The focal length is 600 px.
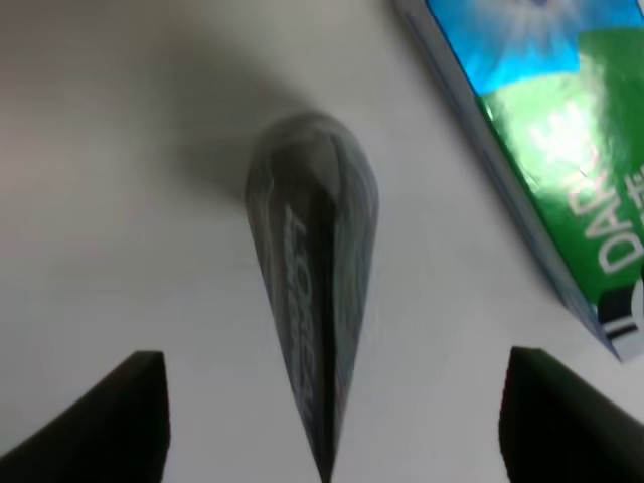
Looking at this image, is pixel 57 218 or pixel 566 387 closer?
pixel 566 387

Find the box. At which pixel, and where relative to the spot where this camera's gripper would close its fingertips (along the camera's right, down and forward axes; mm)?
(542, 141), offset (70, -65, 84)

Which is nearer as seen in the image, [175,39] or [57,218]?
[175,39]

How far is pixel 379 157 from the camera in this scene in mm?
243

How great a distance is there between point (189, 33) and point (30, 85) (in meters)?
0.06

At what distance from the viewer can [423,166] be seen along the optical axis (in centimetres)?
24.6

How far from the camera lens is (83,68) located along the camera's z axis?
0.22 metres

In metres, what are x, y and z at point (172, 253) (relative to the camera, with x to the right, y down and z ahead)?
(-0.062, 0.003, 0.256)

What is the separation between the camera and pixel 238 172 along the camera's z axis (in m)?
0.24

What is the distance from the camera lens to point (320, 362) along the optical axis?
13.7 centimetres

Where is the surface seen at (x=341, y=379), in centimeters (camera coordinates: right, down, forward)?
(0.5, 3.3, 14.8)

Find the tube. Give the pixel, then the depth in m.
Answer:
(317, 291), 0.129 m

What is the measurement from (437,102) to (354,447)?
17.5 centimetres

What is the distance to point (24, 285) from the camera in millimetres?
258

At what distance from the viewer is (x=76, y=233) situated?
0.25 metres

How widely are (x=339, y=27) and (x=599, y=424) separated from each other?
0.566 ft

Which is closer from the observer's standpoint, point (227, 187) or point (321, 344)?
point (321, 344)

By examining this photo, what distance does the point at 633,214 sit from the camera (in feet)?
0.71

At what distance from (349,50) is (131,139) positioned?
90 millimetres
